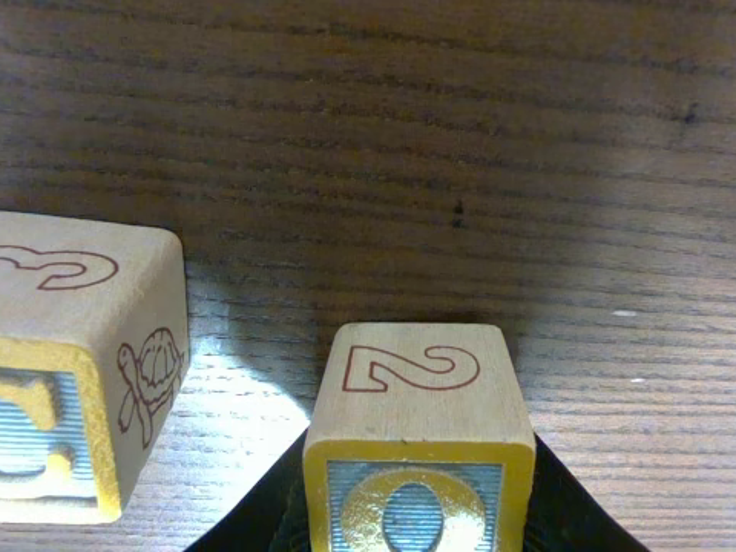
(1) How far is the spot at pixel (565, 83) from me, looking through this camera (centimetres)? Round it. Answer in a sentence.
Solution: Its depth is about 7 cm.
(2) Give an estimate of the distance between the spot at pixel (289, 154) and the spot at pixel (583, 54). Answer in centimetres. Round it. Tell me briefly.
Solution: ~5 cm
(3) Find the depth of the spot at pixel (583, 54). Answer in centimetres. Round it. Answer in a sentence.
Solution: It's 7 cm away.
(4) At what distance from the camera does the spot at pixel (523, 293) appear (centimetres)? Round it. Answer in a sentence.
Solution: The spot at pixel (523, 293) sits about 9 cm away.
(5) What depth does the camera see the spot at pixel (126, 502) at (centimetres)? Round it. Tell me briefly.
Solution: Depth: 7 cm.
